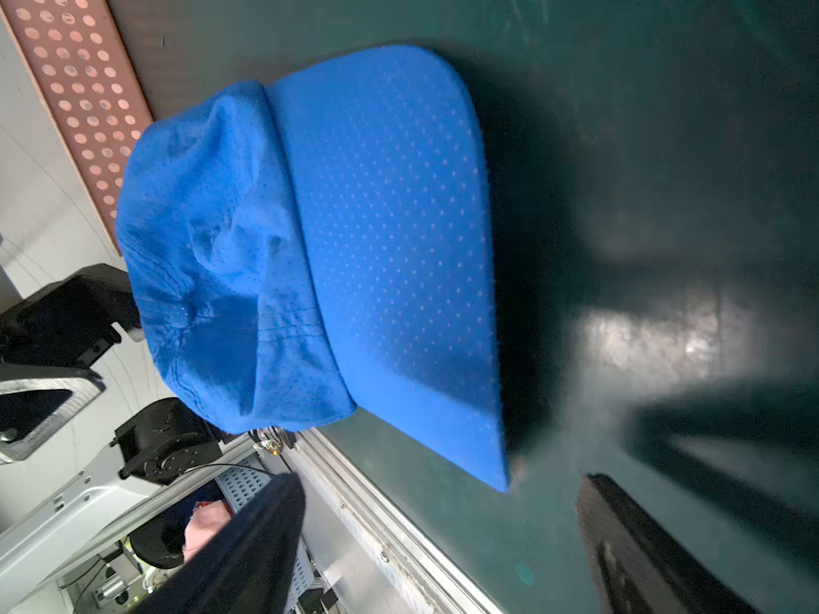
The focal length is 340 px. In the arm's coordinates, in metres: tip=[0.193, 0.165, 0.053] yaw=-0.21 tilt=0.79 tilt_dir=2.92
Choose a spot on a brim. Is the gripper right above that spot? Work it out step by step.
Brim: pixel (394, 255)
Spot straight below the gripper: (495, 438)
Offset right in the image ≈ -0.046 m
Offset up in the image ≈ 0.047 m
Image right, in the arm's axes = (cos(yaw), sin(yaw)) = (cos(-0.21), sin(-0.21)) = (0.978, -0.208)
Image up, in the arm's axes = (-sin(yaw), cos(yaw)) = (0.208, 0.978)
Move = offset right × image right + offset up × image up = -0.046 × (0.978, -0.208) + 0.047 × (0.208, 0.978) = (-0.035, 0.056) m
Target = tip + move = (0.193, 0.165) + (-0.035, 0.056) = (0.158, 0.221) m
Length of the move = √((-0.035)² + 0.056²) = 0.066 m
Lined up (within 0.02 m)? 0.066 ≥ 0.02, so no
